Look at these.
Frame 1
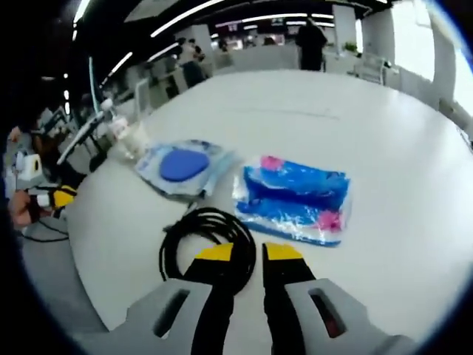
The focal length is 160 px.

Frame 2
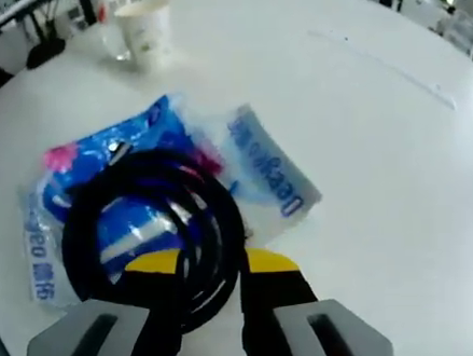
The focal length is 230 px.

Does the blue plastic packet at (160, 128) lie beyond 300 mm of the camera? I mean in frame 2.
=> No.
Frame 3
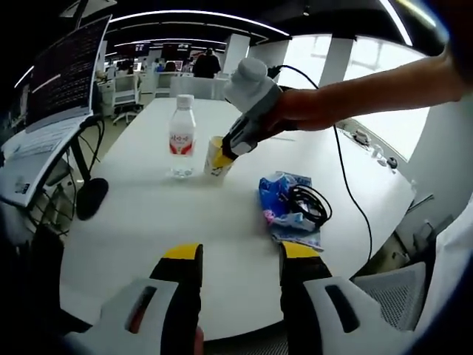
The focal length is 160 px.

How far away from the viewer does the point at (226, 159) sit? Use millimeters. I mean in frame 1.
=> About 222 mm.
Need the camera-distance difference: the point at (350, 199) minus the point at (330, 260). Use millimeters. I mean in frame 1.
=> About 40 mm.
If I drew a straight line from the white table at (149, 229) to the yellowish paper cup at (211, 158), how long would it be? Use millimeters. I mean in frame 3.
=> About 177 mm.
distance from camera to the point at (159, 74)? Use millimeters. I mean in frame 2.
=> About 238 mm.
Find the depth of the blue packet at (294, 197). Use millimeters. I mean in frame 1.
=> About 167 mm.
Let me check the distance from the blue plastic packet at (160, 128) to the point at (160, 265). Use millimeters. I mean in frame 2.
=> About 94 mm.
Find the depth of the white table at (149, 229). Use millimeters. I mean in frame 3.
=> About 212 mm.
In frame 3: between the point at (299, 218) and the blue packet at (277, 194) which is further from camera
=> The blue packet at (277, 194).
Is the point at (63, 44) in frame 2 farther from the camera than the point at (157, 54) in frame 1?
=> No.
